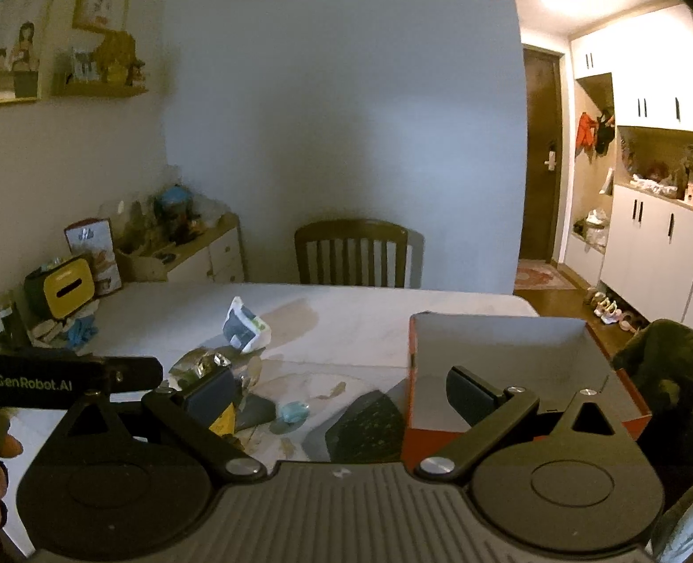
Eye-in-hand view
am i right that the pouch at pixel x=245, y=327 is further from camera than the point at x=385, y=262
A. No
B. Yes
A
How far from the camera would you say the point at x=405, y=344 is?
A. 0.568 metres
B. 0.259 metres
A
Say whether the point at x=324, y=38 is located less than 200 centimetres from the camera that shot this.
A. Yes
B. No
A
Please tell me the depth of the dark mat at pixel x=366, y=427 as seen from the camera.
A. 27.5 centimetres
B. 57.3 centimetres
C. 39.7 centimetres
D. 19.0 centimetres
C
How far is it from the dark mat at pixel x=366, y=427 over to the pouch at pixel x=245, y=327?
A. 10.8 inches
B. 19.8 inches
A
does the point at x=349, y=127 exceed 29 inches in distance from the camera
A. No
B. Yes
B
